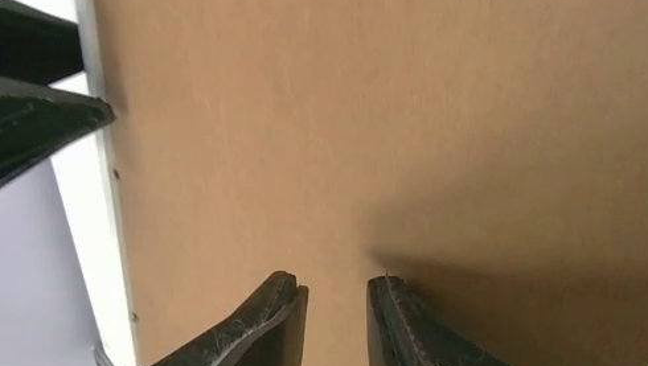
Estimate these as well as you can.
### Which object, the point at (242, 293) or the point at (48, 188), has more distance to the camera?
The point at (48, 188)

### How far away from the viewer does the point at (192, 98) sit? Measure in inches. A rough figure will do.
9 inches

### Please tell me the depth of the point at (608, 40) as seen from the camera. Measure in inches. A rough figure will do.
3 inches

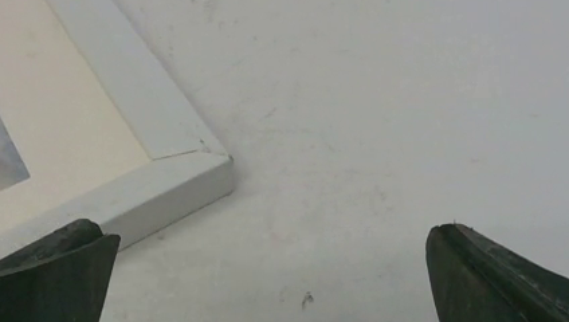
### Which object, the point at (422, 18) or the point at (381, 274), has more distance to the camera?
The point at (422, 18)

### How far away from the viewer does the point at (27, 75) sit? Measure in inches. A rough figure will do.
11 inches

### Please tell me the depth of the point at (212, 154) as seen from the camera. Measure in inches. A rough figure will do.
9 inches

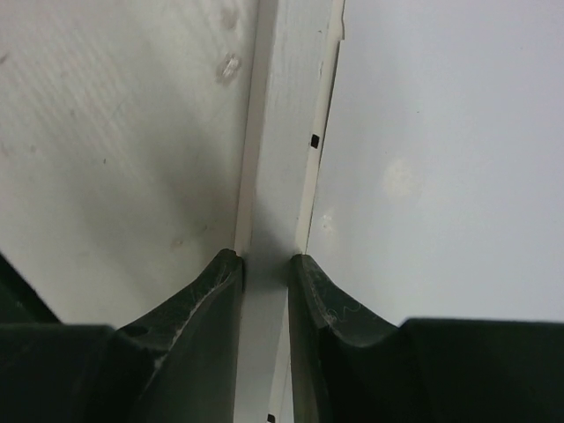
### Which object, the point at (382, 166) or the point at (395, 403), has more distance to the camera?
The point at (382, 166)

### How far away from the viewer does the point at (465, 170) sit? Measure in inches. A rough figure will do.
7 inches

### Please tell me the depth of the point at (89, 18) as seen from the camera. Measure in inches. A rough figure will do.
5 inches

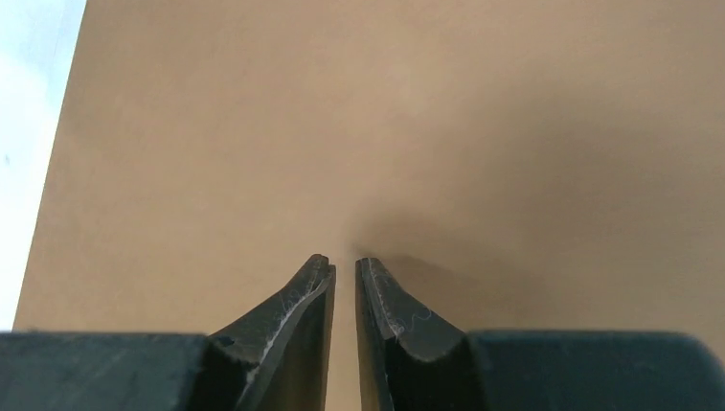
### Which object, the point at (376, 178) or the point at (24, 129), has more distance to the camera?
The point at (24, 129)

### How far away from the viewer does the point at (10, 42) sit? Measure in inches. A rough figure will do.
10 inches

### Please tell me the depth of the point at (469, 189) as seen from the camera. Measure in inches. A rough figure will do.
6 inches

